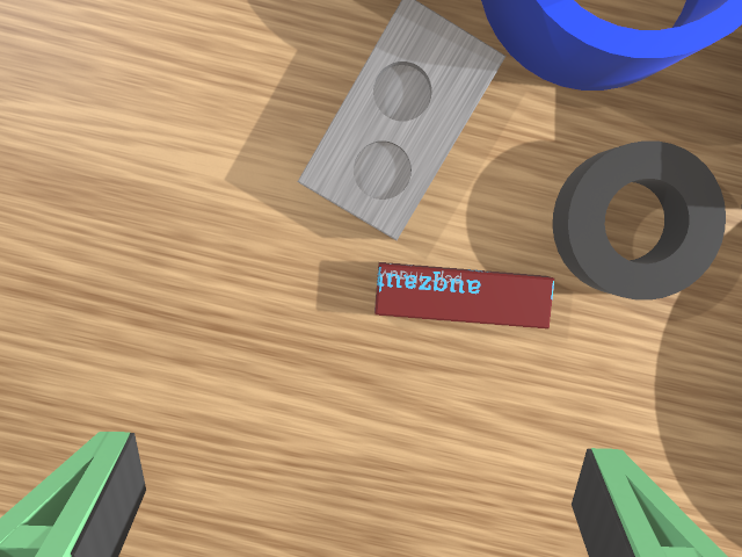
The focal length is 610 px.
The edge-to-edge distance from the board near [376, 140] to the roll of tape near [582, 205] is 0.047 m.
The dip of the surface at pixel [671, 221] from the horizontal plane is 90°.
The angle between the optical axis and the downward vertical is 5°.
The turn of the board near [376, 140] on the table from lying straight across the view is 59°.
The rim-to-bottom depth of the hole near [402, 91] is 0.005 m.
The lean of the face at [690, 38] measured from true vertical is 90°.
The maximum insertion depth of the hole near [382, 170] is 0.003 m.
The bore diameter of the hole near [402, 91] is 0.022 m.
